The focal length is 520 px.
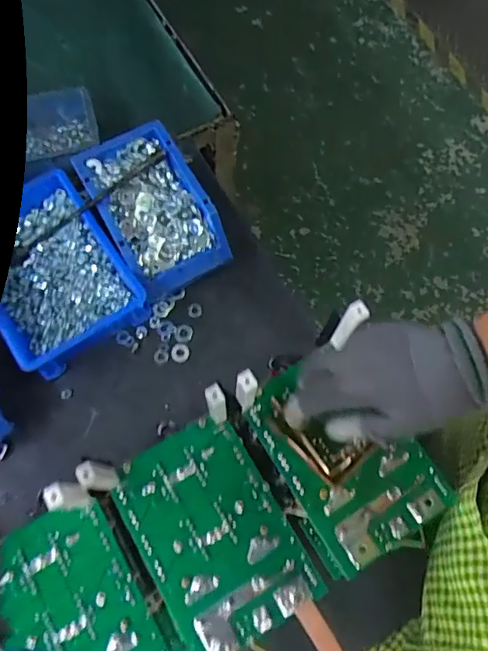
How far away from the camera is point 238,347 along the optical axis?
600 millimetres

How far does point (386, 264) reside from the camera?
141.2 cm

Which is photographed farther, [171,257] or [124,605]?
[171,257]

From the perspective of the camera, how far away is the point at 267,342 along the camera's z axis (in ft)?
1.976

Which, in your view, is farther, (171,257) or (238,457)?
(171,257)

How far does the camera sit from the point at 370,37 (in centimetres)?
161.0

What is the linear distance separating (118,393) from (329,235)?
0.989m

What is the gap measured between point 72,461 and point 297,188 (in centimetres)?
111.2

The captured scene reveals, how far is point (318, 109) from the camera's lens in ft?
4.984

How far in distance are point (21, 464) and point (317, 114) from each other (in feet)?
4.302

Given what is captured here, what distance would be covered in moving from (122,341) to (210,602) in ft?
0.982

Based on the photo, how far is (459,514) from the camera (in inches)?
16.73

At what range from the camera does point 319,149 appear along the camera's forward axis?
1493 mm

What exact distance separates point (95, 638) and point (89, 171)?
0.454 metres

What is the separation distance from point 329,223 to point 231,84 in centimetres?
50.4

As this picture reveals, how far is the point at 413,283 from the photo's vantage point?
139.5 centimetres

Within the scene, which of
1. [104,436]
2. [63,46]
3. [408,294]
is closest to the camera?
[104,436]

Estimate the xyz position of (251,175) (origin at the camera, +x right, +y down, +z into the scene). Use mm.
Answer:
(21, -431, 1485)

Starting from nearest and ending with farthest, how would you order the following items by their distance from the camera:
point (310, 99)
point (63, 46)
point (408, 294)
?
point (63, 46), point (408, 294), point (310, 99)

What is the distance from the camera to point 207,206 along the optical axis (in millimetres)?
570

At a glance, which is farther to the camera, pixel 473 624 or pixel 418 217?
pixel 418 217

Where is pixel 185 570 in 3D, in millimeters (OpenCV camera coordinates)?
(-46, 192, 405)

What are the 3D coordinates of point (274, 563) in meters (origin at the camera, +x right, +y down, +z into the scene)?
(0.024, 0.186, 0.405)
